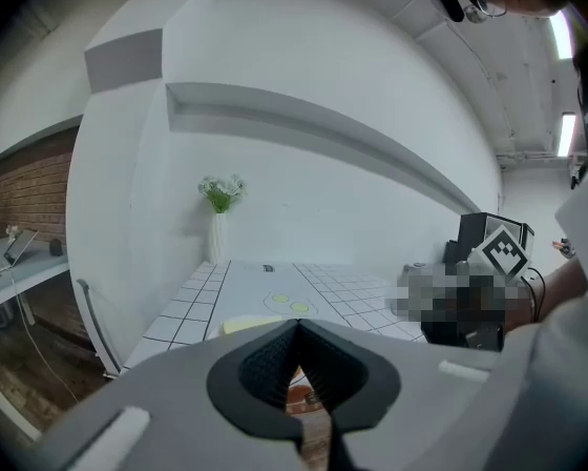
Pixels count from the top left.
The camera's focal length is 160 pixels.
Checking: how far is the surface at (402,263) from my camera right now?
Answer:
Seen from the camera, the surface at (402,263) lies at a depth of 103.3 centimeters.
Quick sanity check: the surface at (205,201) more than 100 centimeters out from the camera?
Answer:
no
Calculate the distance from the surface at (393,330) to the surface at (298,187).
Answer:
The straight-line distance between the surface at (393,330) and the surface at (298,187) is 67.9 centimeters.
